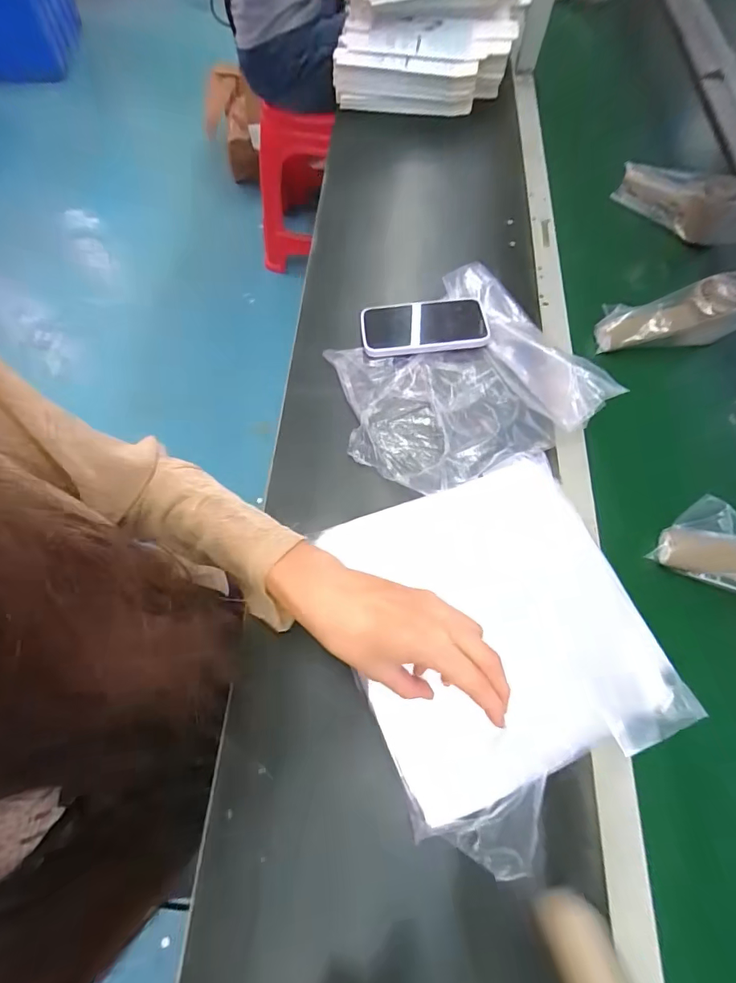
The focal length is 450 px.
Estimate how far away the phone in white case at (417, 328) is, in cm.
55.1
